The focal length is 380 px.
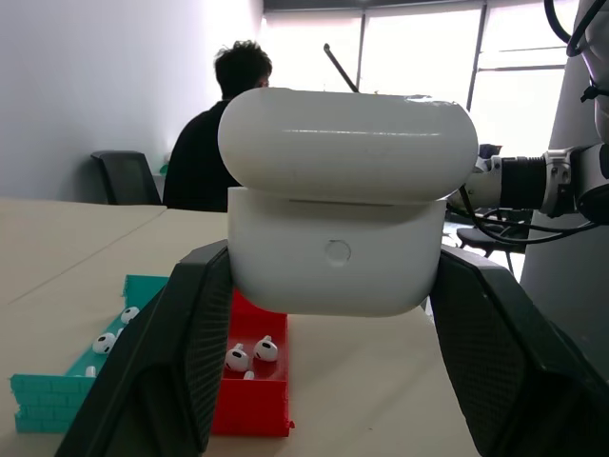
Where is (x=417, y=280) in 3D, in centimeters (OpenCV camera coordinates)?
(2.6, 1.1, 8.6)

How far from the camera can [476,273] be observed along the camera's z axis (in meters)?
0.076

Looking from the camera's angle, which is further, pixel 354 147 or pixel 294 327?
pixel 294 327

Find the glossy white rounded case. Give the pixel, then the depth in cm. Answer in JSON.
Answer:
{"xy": [347, 197], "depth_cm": 7.9}

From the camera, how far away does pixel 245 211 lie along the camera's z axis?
8.6 centimetres

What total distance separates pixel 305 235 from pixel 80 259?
0.478 m

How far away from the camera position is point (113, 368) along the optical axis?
0.060 meters

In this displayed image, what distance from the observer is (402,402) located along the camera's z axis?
0.255m

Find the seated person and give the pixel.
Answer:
[214, 143]

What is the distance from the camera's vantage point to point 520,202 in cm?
36.1

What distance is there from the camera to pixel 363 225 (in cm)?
8.4

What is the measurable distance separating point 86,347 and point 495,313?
1.001 ft

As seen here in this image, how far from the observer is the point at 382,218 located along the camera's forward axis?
8.4 centimetres

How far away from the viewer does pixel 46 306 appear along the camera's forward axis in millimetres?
342

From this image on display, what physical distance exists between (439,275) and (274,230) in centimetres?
4.1

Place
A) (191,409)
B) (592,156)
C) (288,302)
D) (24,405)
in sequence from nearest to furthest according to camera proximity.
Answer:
1. (191,409)
2. (288,302)
3. (24,405)
4. (592,156)

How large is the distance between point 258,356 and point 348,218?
0.216m

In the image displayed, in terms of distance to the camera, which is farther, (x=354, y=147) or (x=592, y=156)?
(x=592, y=156)

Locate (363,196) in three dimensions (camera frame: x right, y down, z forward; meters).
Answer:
(0.013, -0.007, 0.078)
